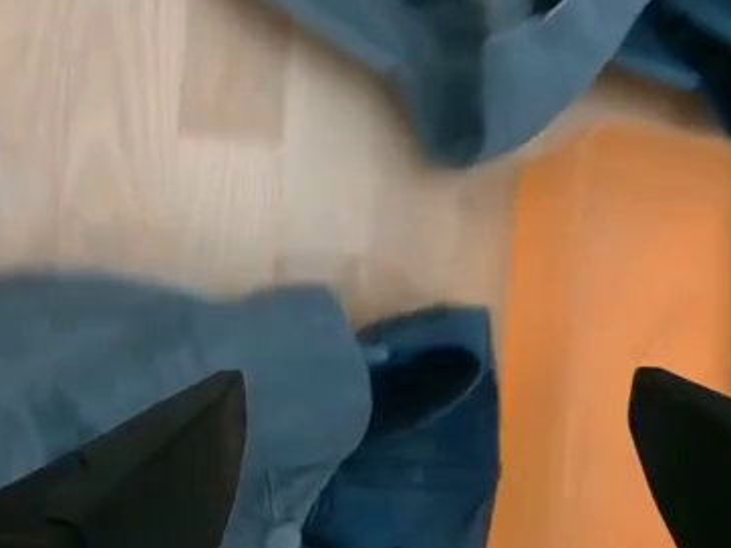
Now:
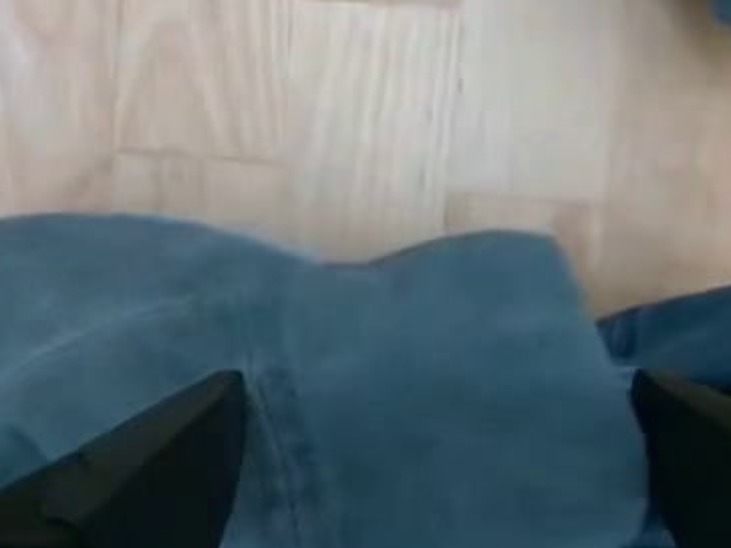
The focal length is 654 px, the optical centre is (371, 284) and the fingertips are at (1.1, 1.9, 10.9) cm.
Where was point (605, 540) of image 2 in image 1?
[355, 442]
